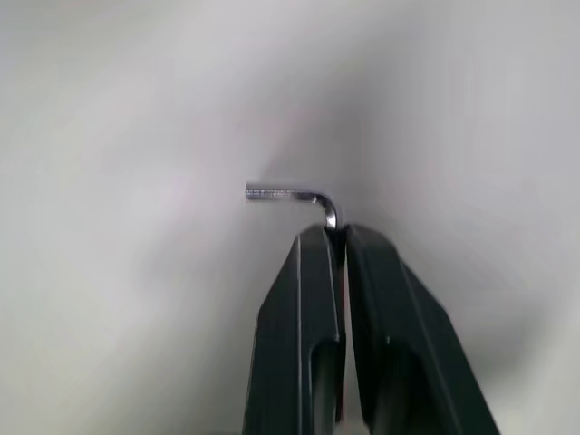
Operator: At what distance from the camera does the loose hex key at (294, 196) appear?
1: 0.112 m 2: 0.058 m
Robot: 1
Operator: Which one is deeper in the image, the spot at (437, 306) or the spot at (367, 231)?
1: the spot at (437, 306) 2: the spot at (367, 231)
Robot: 2
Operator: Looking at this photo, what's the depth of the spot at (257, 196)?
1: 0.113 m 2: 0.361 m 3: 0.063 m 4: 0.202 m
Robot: 1
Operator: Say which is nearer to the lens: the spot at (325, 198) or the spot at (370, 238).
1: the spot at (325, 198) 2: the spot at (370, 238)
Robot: 2
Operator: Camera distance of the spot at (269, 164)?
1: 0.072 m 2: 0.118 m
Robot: 2
